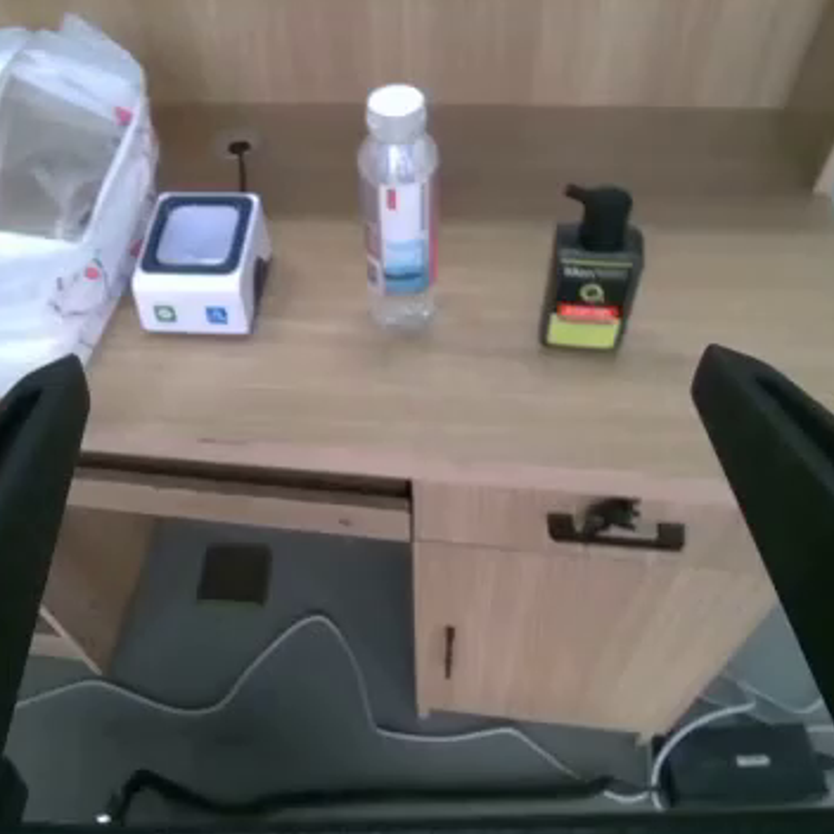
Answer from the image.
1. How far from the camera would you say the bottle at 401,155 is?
about 52.3 centimetres
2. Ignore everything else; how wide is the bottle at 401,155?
about 5.1 centimetres
